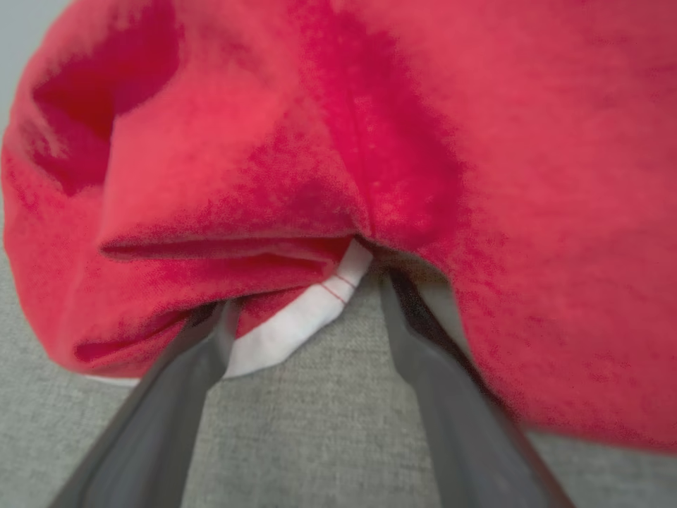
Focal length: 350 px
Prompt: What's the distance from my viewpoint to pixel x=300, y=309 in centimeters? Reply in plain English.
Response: The range from the camera to pixel x=300, y=309 is 9.5 cm.

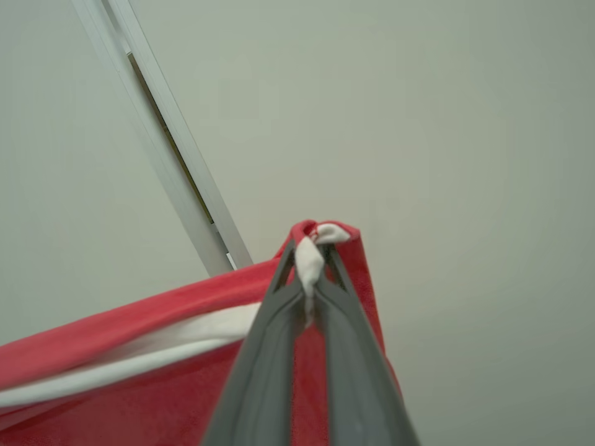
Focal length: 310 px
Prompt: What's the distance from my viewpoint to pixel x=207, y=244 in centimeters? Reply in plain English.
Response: The range from the camera to pixel x=207, y=244 is 50.7 cm.

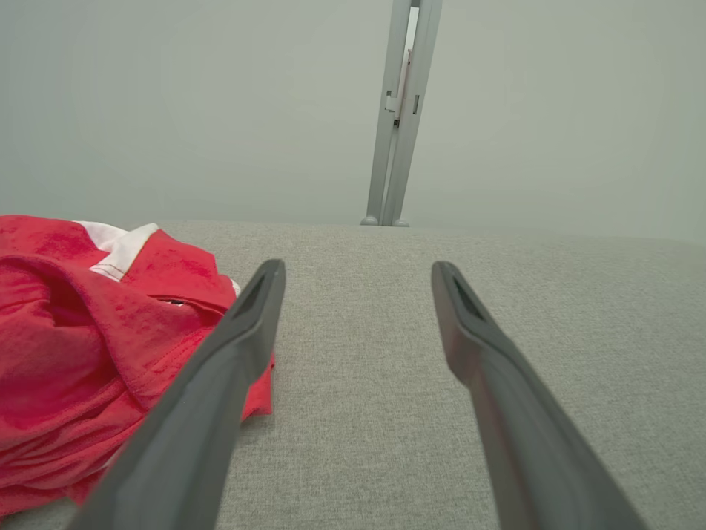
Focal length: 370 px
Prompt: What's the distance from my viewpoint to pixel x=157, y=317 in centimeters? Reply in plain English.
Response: The range from the camera to pixel x=157, y=317 is 19.1 cm.

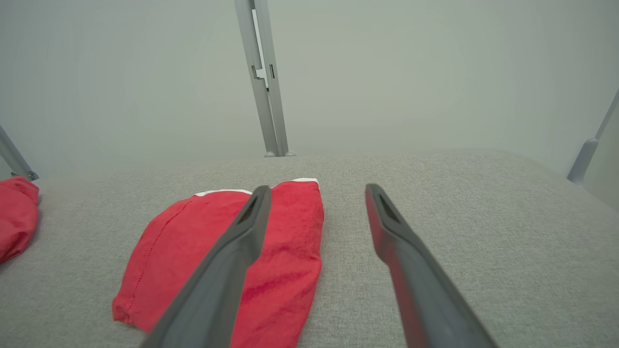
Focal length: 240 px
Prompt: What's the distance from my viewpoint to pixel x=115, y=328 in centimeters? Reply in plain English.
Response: The range from the camera to pixel x=115, y=328 is 19.3 cm.

